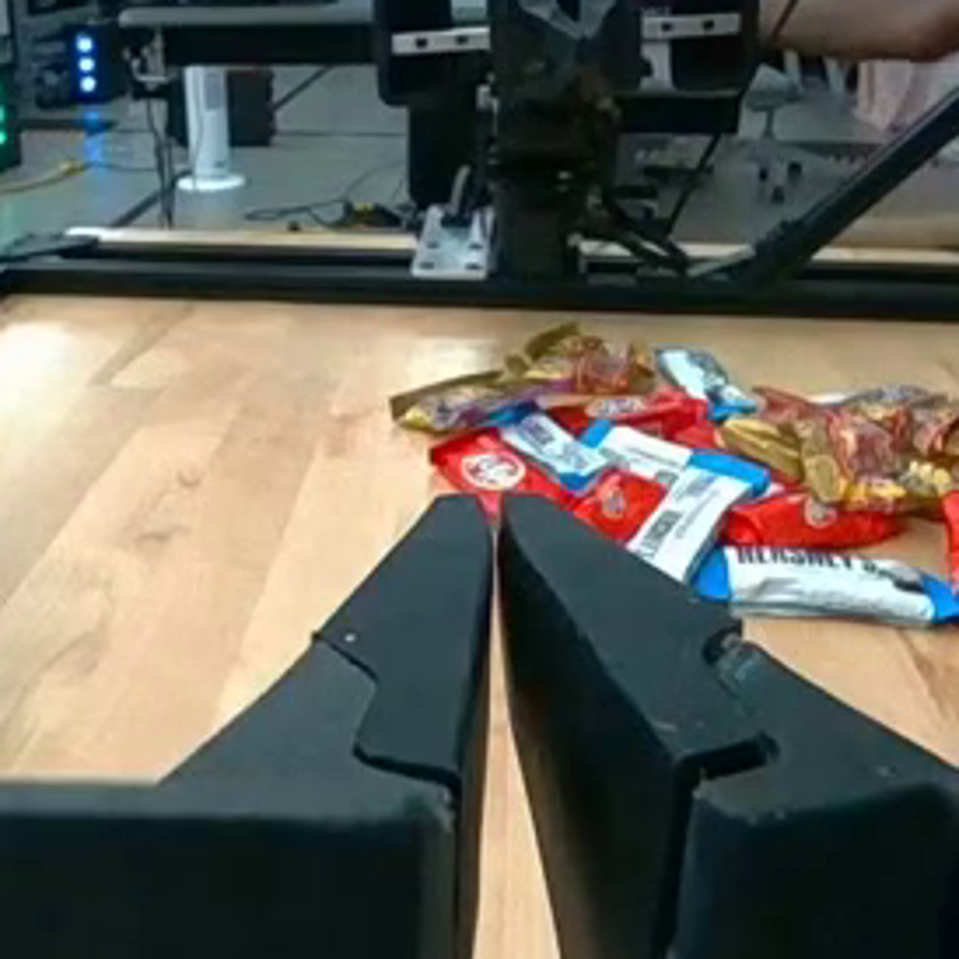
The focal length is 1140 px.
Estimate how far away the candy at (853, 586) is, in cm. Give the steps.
True span ≈ 9.2 cm
Opposite edges: (698, 577), (953, 593)
Apparent span = sqrt((953 - 698)^2 + (593 - 577)^2) = 256 px
Distance from the camera = focal length * true span / apparent span = 1140 * 9.2 / 256 = 41.0 cm
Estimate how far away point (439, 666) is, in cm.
7.1
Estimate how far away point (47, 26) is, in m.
5.21
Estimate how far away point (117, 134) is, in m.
5.20
